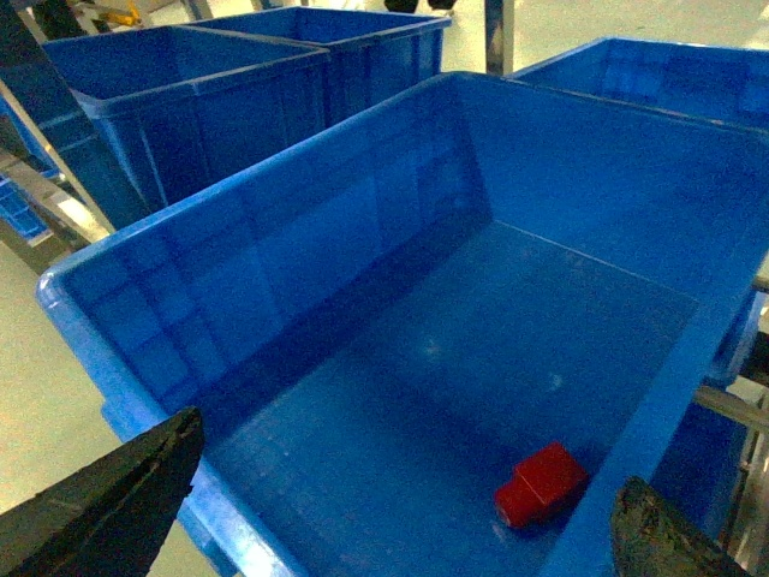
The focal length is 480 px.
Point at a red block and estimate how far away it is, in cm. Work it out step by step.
Location: (541, 485)
Edge pixels: (498, 515), (577, 462)
Apparent span = √((577 - 498)² + (515 - 462)²) = 95 px
True span ≈ 6.3 cm
Distance = focal length × true span / apparent span = 480 × 6.3 / 95 = 31.8 cm
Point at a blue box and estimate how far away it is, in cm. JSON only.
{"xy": [300, 242], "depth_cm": 43.0}
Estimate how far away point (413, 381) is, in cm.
41.8
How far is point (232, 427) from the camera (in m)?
0.386
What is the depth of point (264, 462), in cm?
36.8
